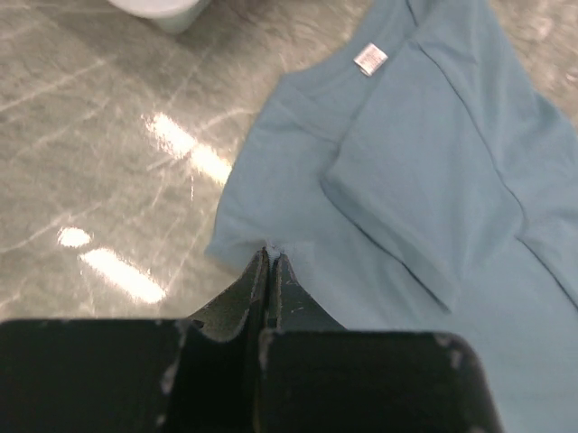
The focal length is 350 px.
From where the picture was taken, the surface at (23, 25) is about 293 millimetres away.
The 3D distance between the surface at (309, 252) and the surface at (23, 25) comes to 311 millimetres.
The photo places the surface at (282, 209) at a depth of 329 millimetres.
